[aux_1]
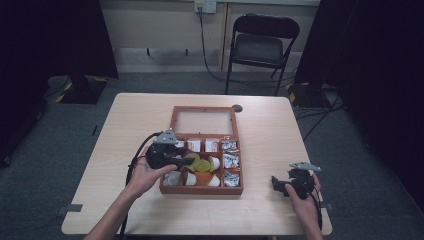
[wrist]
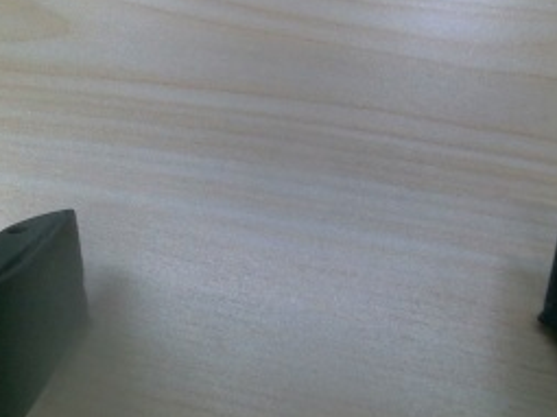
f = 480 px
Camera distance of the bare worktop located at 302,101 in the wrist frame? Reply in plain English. I'd estimate 5.1 inches.
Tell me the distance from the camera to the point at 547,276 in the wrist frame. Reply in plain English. About 4.4 inches from the camera.
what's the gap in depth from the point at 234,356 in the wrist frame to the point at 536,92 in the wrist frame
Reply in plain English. 1.1 inches more distance.
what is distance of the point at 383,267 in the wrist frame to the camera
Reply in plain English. Its depth is about 4.5 inches.
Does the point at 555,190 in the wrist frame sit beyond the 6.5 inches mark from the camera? No.
